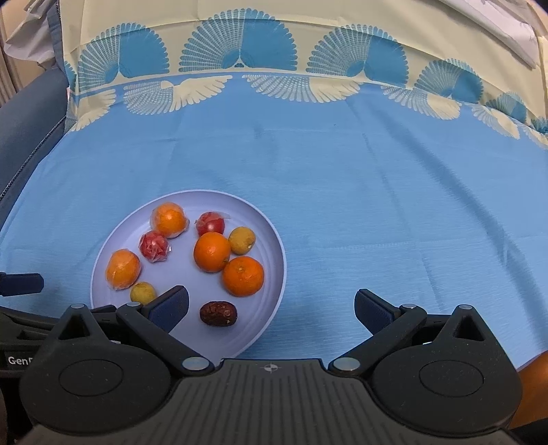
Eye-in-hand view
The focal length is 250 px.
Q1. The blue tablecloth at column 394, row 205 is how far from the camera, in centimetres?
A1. Roughly 29.6 centimetres

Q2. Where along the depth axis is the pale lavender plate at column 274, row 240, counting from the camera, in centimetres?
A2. Roughly 24.1 centimetres

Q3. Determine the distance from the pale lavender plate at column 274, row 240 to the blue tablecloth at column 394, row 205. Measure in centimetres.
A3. Roughly 16.6 centimetres

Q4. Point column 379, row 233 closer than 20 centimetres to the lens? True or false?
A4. False

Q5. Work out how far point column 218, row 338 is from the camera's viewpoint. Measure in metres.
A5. Roughly 0.201 metres

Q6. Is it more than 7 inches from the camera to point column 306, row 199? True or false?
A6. True

